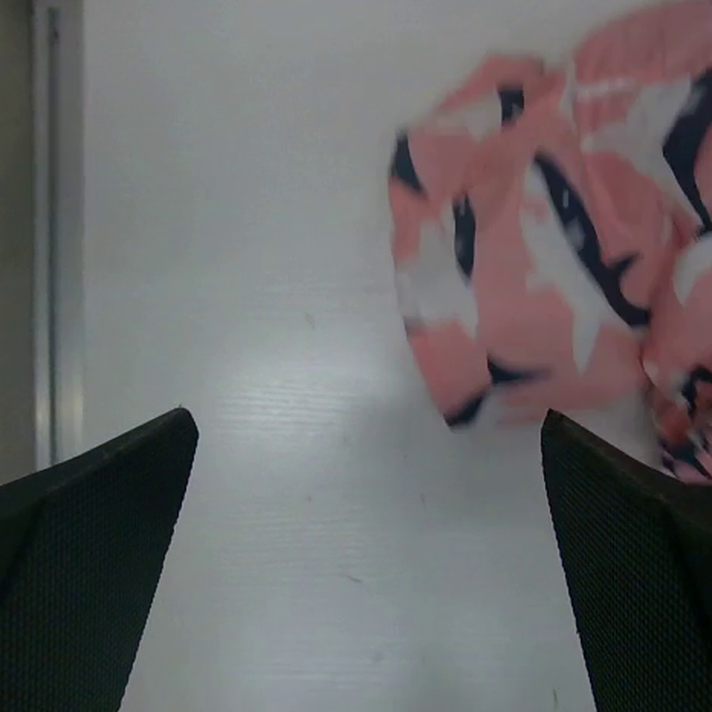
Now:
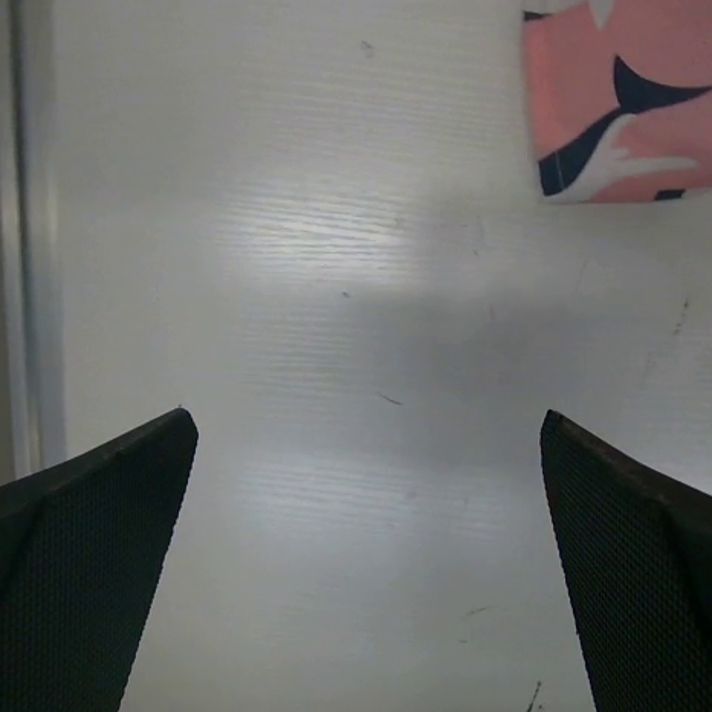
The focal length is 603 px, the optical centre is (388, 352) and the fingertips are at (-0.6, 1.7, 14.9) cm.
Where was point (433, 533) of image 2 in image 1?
[401, 690]
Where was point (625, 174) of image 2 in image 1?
[504, 418]
